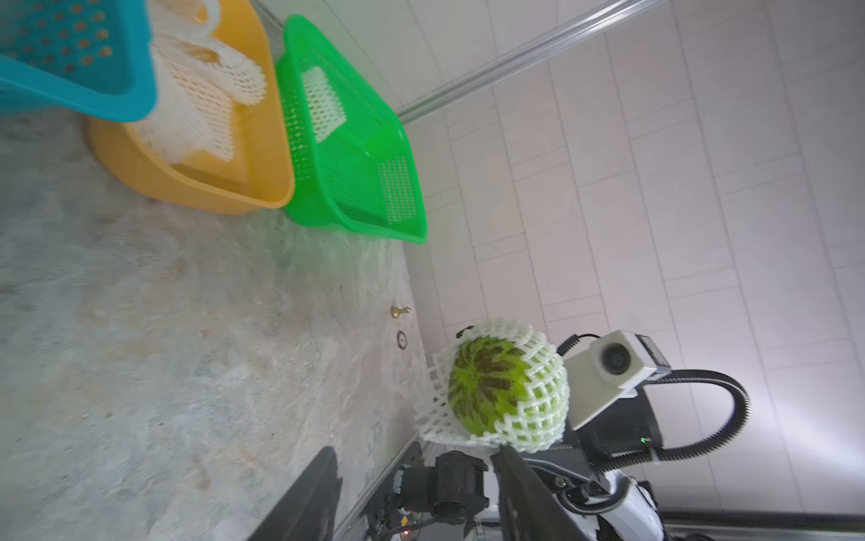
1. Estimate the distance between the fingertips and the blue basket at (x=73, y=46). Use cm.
29.0 centimeters.
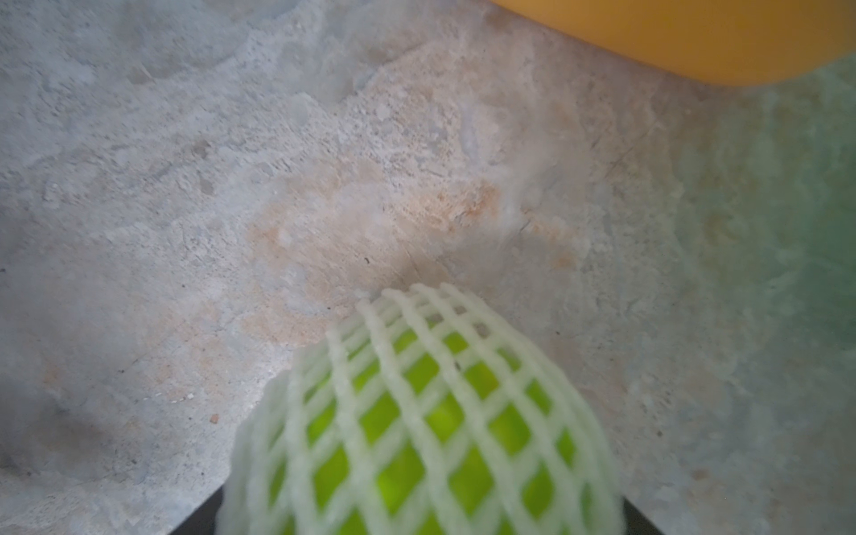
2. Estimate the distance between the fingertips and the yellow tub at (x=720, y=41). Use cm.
13.5 centimeters.
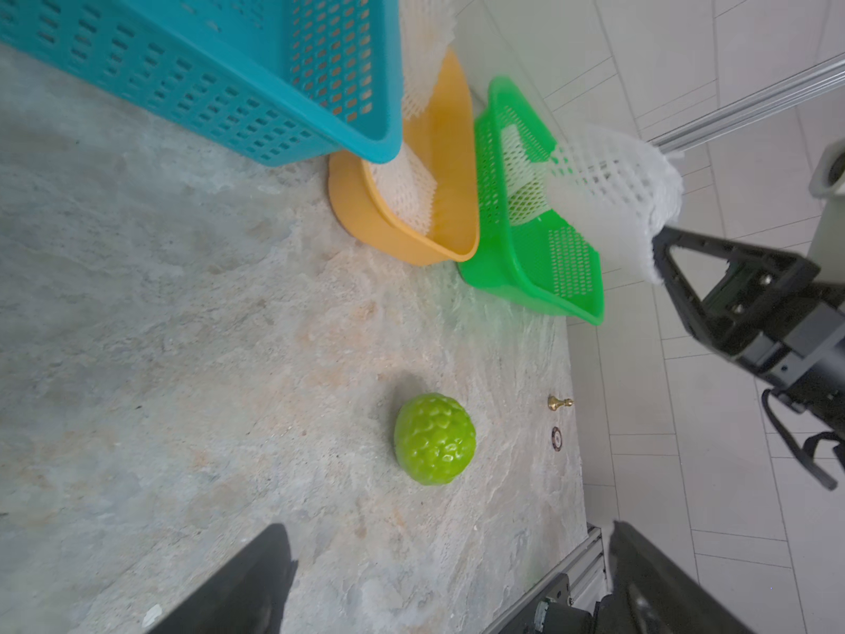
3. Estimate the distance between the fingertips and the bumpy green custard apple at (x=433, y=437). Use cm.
19.6 centimeters.
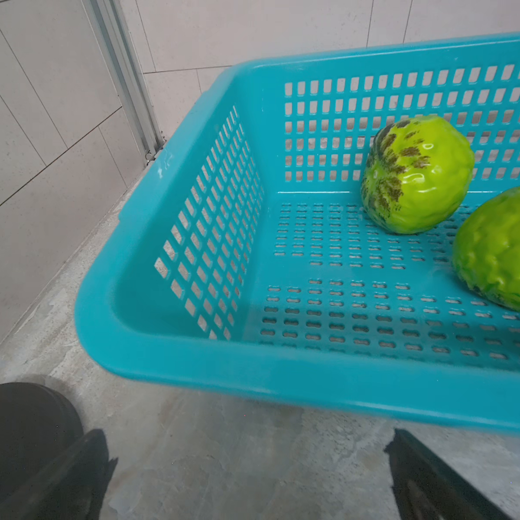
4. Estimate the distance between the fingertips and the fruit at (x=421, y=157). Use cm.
18.8 centimeters.
